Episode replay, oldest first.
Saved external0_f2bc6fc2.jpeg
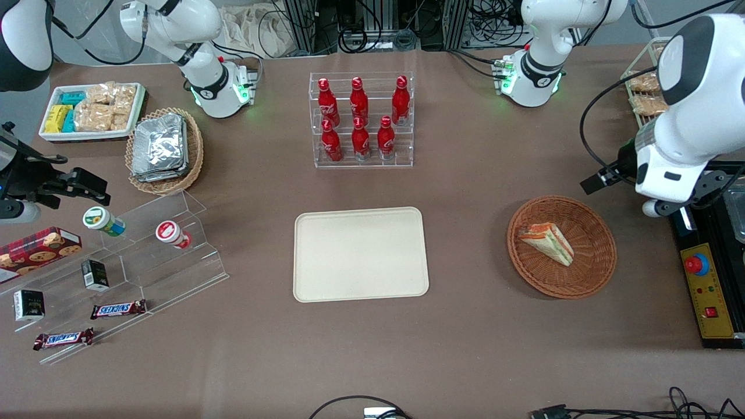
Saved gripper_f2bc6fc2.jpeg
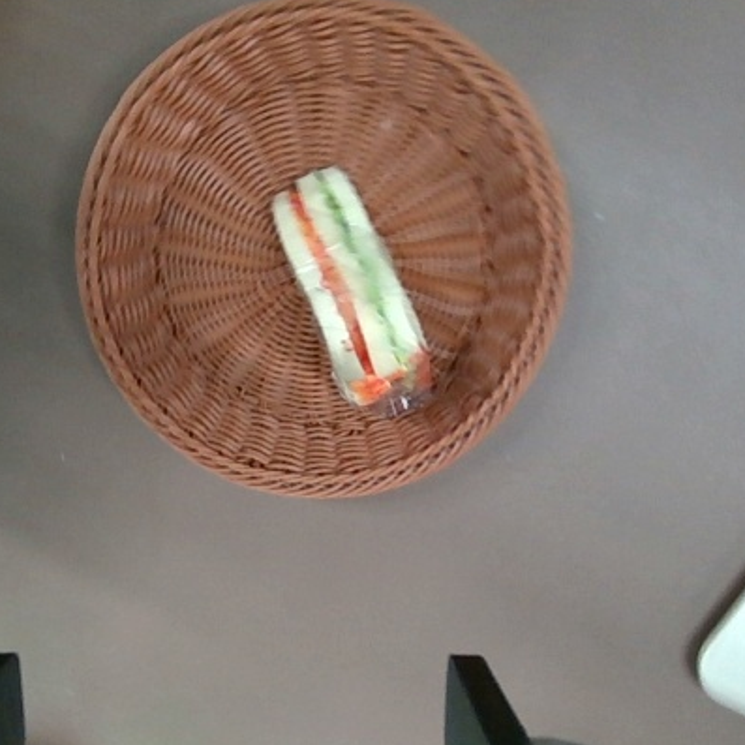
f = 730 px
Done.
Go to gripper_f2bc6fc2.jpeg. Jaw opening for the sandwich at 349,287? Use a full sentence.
To fit around the sandwich at 349,287, the fingers should spread 48 mm.

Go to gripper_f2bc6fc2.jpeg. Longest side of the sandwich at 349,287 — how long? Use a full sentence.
At its longest, the sandwich at 349,287 measures roughly 162 mm.

